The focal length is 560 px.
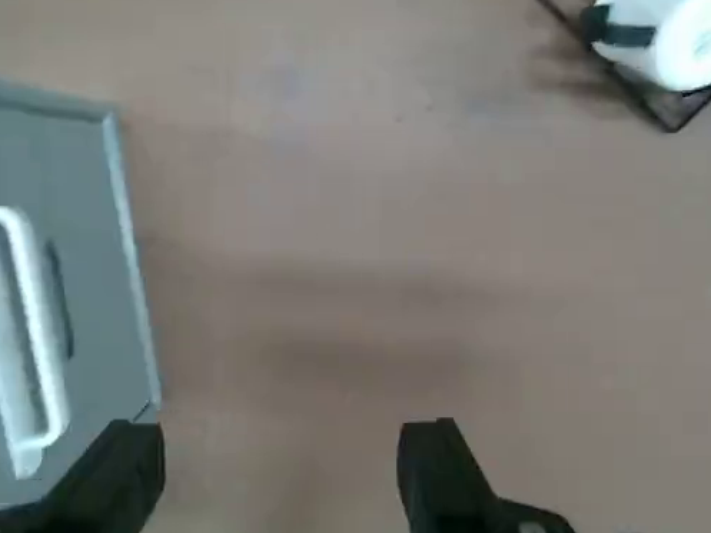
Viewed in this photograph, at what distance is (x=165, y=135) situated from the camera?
58.1cm

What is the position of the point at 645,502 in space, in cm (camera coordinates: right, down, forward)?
(33.9, 27.7, 67.0)

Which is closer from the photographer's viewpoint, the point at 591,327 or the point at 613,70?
the point at 613,70

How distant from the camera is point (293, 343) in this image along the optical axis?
0.63 meters

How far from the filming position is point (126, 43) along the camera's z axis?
1.844 feet

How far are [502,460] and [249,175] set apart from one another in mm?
438

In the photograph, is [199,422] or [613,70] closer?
[613,70]

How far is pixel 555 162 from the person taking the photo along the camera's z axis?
0.59 metres

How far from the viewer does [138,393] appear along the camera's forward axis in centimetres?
58.2

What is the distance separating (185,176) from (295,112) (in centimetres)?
13.8

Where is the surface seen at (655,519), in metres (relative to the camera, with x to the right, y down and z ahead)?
(0.353, 0.299, 0.675)

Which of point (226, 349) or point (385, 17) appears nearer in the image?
point (385, 17)

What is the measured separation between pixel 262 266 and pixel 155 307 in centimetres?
13.2

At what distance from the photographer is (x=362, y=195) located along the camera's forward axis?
59.7 centimetres

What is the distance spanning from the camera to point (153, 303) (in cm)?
61.3

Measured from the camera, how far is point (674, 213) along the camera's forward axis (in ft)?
1.99

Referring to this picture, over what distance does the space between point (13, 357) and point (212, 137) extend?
0.31m
